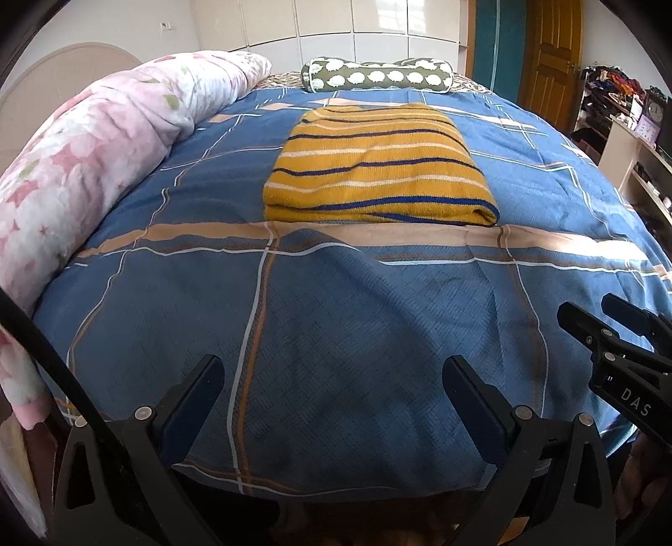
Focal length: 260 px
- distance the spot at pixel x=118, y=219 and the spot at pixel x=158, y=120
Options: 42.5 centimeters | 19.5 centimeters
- 19.5 centimeters
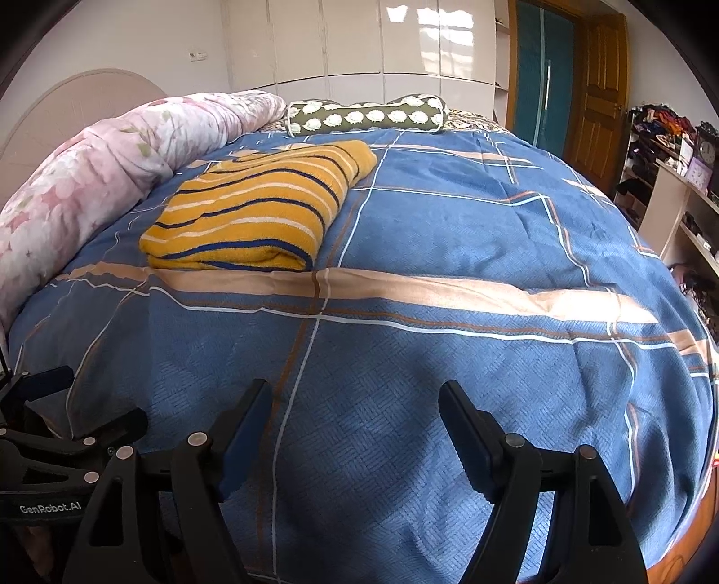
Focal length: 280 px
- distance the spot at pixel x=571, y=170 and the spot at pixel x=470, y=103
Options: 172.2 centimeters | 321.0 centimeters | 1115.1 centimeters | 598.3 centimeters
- 172.2 centimeters
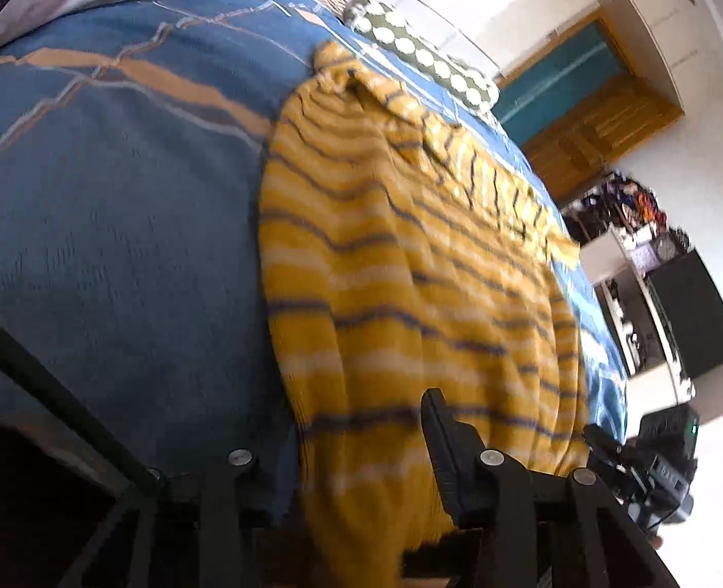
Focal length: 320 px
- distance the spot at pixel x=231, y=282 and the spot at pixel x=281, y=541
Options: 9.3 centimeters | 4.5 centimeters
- 9.3 centimeters
